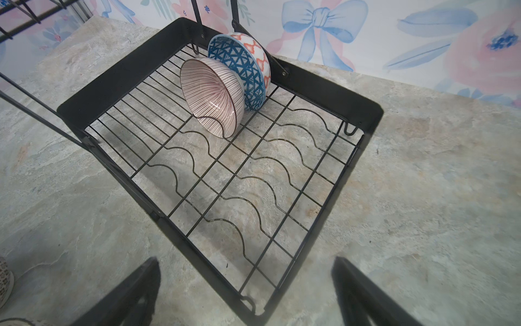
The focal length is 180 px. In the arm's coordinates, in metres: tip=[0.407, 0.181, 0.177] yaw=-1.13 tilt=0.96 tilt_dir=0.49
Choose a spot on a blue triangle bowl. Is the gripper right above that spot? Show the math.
Blue triangle bowl: at (242, 71)
Spot straight below the gripper: (253, 267)
Offset right in the image ≈ -0.006 m
Offset up in the image ≈ 0.223 m
Image right, in the arm's axes = (cos(yaw), sin(yaw)) = (cos(-1.13), sin(-1.13)) = (0.427, -0.904)
Image up, in the arm's axes = (-sin(yaw), cos(yaw)) = (0.904, 0.427)
Move = offset right × image right + offset up × image up = -0.006 × (0.427, -0.904) + 0.223 × (0.904, 0.427) = (0.199, 0.101) m
Target = tip + move = (0.407, 0.181) + (0.199, 0.101) = (0.606, 0.282) m
Length of the move = √(0.199² + 0.101²) = 0.223 m
Lined up (within 0.02 m)? 0.223 ≥ 0.02, so no
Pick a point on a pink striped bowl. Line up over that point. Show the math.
Pink striped bowl: at (209, 96)
Spot straight below the gripper: (253, 267)
Offset right in the image ≈ -0.067 m
Offset up in the image ≈ 0.240 m
Image right, in the arm's axes = (cos(yaw), sin(yaw)) = (cos(-1.13), sin(-1.13)) = (0.427, -0.904)
Image up, in the arm's axes = (-sin(yaw), cos(yaw)) = (0.904, 0.427)
Move = offset right × image right + offset up × image up = -0.067 × (0.427, -0.904) + 0.240 × (0.904, 0.427) = (0.188, 0.163) m
Target = tip + move = (0.407, 0.181) + (0.188, 0.163) = (0.595, 0.344) m
Length of the move = √(0.188² + 0.163²) = 0.249 m
Lined up to begin with (within 0.02 m)? 0.249 ≥ 0.02, so no
